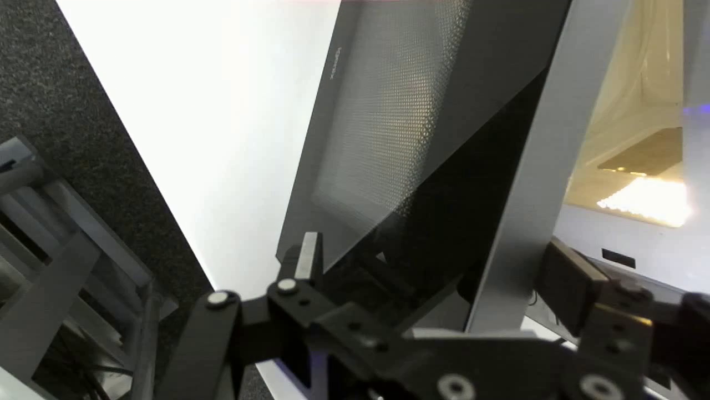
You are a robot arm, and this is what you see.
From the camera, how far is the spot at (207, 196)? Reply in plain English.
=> 13.2 inches or so.
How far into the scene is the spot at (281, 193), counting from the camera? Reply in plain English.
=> It's roughly 14.2 inches from the lens.
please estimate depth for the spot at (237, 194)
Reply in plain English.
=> It's 13.6 inches away.
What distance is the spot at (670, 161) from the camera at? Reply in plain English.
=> It's about 12.5 inches away.
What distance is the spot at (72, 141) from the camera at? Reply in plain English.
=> The depth is 41.3 inches.
